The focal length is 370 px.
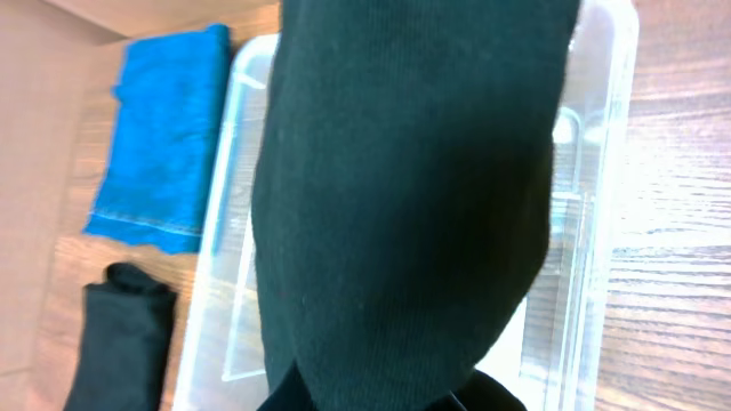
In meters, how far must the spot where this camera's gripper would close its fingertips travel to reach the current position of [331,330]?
0.02

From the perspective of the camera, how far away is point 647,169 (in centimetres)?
27.6

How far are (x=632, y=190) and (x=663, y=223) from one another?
3.1 centimetres

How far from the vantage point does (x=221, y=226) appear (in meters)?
0.31

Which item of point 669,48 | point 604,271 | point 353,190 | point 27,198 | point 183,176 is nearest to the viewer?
point 353,190

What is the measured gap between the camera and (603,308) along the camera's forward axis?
0.557 ft

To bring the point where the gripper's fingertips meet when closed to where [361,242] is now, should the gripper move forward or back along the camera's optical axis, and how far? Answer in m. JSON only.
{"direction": "back", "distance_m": 0.020}

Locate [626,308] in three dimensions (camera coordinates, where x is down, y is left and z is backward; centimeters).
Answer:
(7.7, -19.5, -27.1)

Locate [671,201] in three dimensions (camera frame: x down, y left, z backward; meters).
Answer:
(-0.002, -0.225, -0.267)

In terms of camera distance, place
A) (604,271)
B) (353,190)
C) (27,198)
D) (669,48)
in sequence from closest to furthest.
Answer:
1. (353,190)
2. (604,271)
3. (669,48)
4. (27,198)

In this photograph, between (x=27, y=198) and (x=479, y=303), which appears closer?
(x=479, y=303)

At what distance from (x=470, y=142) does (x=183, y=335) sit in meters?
0.53

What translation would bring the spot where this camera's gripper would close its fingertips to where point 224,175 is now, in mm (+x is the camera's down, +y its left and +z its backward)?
(-58, 113, -210)

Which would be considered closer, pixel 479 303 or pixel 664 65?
pixel 479 303

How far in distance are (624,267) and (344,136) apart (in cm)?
28.8

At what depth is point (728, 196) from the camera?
25.3 cm

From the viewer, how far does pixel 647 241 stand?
0.886 ft

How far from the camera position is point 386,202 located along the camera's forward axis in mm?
75

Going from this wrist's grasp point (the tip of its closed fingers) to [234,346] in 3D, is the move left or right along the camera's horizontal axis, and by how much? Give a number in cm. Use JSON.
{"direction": "left", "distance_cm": 11.3}

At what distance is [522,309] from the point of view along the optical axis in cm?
30.2

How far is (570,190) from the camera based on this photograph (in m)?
0.30

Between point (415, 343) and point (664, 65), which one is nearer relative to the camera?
point (415, 343)

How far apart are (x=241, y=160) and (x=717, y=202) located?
35.7 cm

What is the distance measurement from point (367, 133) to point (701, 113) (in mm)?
314

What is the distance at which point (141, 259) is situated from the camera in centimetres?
56.5

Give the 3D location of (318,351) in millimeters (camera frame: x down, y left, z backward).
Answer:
(29, 9, -74)
